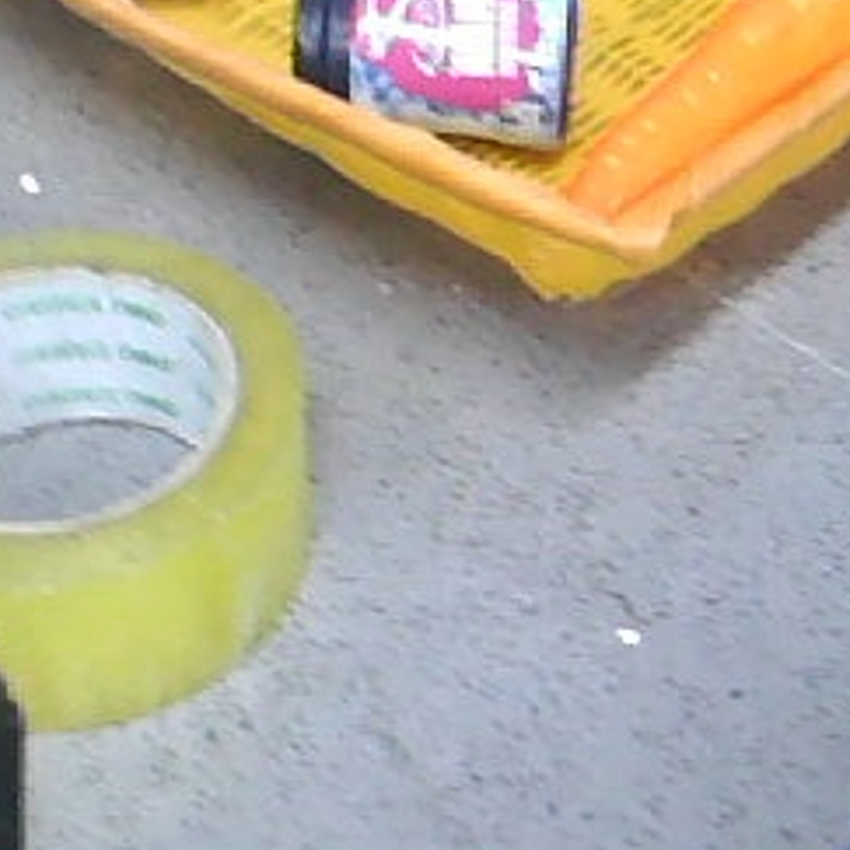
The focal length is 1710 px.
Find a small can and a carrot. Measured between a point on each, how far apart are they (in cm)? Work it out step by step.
Small can: at (456, 57), depth ≈ 47.6 cm
Carrot: at (806, 15), depth ≈ 49.6 cm
Difference across the image ≈ 10.2 cm
Depth difference = 49.6 - 47.6 = 2.0 cm
Distance = √(difference across the image² + depth difference²) = √(10.2² + 2.0²) = 10.4 cm
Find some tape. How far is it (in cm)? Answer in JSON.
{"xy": [113, 610], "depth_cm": 34.7}
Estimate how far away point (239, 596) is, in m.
0.37
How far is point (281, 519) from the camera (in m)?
0.38
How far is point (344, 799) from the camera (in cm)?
35.9
